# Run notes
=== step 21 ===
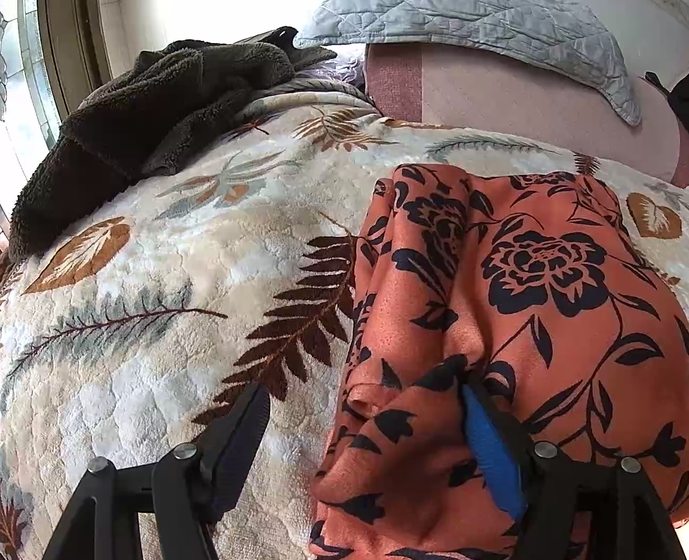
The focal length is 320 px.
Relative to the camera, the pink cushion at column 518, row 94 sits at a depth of 17.4 in.
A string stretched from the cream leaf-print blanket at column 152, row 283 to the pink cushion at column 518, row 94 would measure 24.0 in.
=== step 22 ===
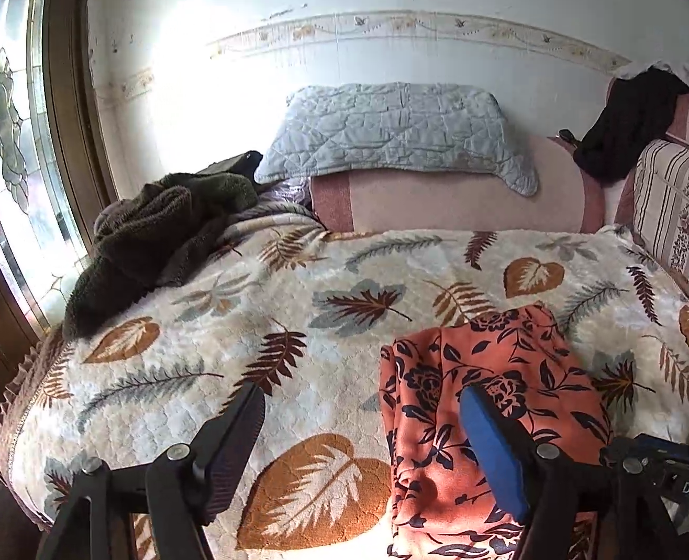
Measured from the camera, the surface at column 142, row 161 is 40.4 in away.
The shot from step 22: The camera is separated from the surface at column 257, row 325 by 17.8 in.
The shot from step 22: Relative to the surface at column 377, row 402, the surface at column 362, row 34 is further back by 16.5 in.
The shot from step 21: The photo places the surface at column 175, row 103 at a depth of 14.7 in.
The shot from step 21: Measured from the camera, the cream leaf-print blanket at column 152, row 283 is 8.8 in away.
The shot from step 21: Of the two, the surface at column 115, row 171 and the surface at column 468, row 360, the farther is the surface at column 115, row 171.
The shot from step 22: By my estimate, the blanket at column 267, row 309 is 19.5 in from the camera.
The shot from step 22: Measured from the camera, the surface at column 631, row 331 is 14.0 in away.
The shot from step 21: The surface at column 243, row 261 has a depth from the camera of 8.6 in.
